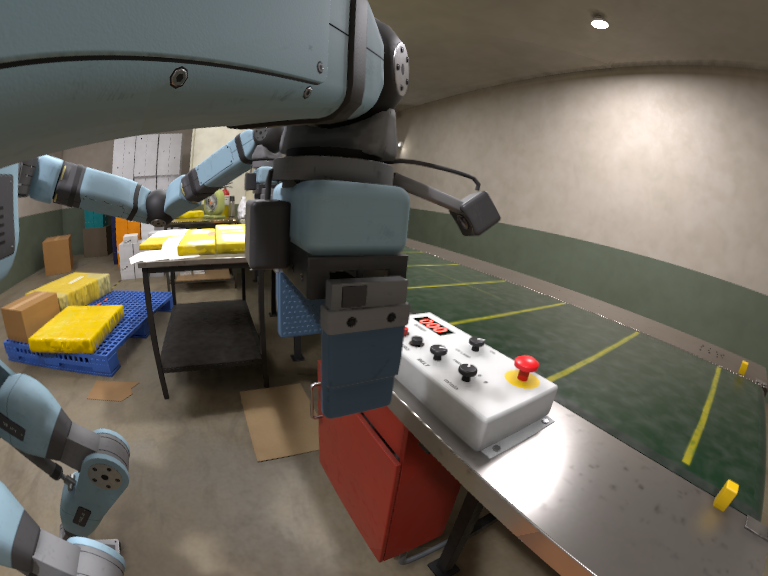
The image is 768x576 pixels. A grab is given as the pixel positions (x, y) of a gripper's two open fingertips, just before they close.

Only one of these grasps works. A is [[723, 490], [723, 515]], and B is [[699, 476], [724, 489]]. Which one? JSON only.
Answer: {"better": "A", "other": "misses"}

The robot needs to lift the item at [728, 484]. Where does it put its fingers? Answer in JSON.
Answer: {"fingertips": [[708, 492], [734, 505]]}

